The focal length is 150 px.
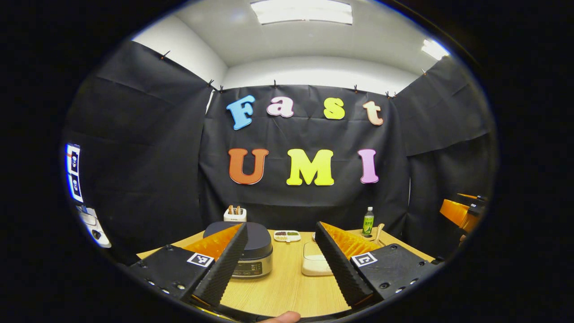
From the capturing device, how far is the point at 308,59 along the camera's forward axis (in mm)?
1762

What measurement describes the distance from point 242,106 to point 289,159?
2.367 ft

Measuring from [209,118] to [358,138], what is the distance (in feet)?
4.425

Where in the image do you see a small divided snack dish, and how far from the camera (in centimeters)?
[287, 235], 78.1 centimeters

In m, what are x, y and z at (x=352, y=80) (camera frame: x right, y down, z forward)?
(0.921, -1.315, 1.553)

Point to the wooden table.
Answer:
(287, 287)

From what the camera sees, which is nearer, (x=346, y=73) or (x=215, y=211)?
(x=215, y=211)

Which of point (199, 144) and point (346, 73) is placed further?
point (346, 73)

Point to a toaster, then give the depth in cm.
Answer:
[234, 214], 76.8 cm

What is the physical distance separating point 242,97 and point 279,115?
451 mm

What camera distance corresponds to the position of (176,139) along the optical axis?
855 millimetres

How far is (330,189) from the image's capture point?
1041 millimetres

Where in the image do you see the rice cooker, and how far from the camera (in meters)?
(253, 251), 0.314 meters

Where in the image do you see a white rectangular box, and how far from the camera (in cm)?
(314,262), 35.8 cm

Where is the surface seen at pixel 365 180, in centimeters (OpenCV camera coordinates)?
(61.4, 15.3, 99.8)

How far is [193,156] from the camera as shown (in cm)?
100.7

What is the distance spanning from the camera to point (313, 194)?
1042 mm

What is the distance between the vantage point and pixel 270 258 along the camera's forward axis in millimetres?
351

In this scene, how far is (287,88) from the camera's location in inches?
47.64

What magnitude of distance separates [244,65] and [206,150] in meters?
2.041

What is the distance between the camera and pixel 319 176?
1.066 meters

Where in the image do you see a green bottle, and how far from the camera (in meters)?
[368, 221], 0.705 meters
